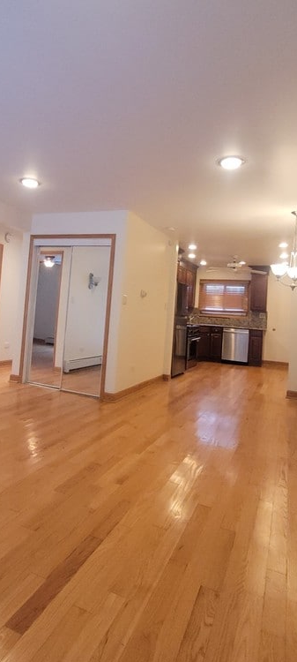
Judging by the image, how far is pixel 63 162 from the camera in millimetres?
3218

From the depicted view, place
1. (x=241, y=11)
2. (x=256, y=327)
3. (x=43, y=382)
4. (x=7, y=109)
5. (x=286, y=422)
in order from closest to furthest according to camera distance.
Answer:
(x=241, y=11) → (x=7, y=109) → (x=286, y=422) → (x=43, y=382) → (x=256, y=327)

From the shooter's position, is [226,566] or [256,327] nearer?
[226,566]

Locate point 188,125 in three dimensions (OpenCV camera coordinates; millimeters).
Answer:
(271, -1413, 2463)

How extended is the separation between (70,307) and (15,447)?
2.59m

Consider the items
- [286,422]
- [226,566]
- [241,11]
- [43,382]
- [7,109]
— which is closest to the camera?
[241,11]

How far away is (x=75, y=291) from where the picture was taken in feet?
17.6

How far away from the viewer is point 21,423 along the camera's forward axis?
3.77 meters

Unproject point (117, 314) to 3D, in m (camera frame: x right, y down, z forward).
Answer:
(-0.41, -0.23, 4.82)

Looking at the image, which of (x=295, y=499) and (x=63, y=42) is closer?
(x=63, y=42)

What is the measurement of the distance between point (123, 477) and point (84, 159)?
2585mm

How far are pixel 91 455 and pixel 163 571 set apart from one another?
1.36 meters

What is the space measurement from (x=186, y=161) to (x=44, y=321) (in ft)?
12.0

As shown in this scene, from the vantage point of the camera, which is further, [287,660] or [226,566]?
[226,566]

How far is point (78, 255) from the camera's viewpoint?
5.25 metres

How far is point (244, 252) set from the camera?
24.9 ft

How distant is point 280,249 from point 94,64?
19.2ft

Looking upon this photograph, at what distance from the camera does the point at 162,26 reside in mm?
1576

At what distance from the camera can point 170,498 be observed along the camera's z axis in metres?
2.57

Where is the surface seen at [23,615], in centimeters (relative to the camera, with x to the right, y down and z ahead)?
(-49, 108, 154)

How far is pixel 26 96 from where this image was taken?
2.19 metres

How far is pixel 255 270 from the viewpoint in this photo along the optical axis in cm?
900

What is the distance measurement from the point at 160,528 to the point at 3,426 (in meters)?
2.02
